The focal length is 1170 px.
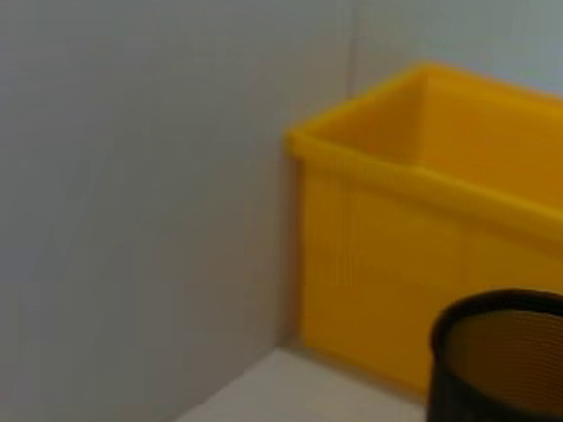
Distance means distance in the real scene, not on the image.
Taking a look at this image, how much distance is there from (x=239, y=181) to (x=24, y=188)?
131mm

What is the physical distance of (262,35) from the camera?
1.666 ft

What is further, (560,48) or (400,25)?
(560,48)

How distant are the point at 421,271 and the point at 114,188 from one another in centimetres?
15.4

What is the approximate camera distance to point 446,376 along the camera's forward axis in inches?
16.05

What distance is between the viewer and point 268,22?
507 millimetres

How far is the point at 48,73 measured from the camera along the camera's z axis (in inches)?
16.13

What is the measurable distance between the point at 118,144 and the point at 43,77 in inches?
2.07

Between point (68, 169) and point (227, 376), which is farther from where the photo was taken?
point (227, 376)

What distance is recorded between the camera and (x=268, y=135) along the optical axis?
53.5 centimetres

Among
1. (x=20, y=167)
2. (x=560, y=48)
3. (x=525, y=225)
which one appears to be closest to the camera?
(x=20, y=167)

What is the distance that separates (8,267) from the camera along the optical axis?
1.392ft

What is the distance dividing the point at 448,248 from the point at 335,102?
0.341ft

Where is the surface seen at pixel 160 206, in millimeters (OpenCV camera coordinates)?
(-50, -2, 486)

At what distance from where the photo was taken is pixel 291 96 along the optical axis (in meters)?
0.542

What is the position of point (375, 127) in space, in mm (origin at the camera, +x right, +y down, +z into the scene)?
(48, -43, 600)

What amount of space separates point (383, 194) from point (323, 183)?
0.033 metres

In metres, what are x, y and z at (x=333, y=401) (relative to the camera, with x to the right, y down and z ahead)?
(0.025, 0.091, 0.567)

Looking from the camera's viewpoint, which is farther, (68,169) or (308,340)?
(308,340)

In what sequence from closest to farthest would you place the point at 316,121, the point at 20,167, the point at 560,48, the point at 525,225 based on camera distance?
the point at 20,167 → the point at 525,225 → the point at 316,121 → the point at 560,48

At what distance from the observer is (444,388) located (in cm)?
41.1

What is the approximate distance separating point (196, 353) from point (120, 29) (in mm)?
175

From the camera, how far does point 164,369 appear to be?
526 millimetres
